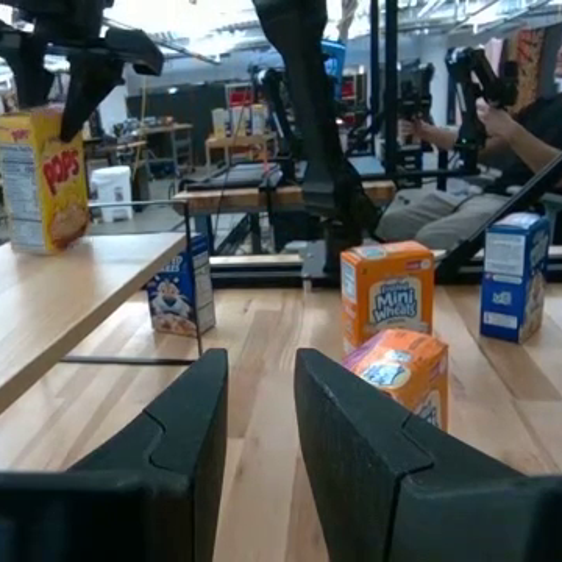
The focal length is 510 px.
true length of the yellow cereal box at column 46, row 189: 13 cm
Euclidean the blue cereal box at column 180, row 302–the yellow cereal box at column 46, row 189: 22 cm
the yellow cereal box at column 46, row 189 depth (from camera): 45 cm
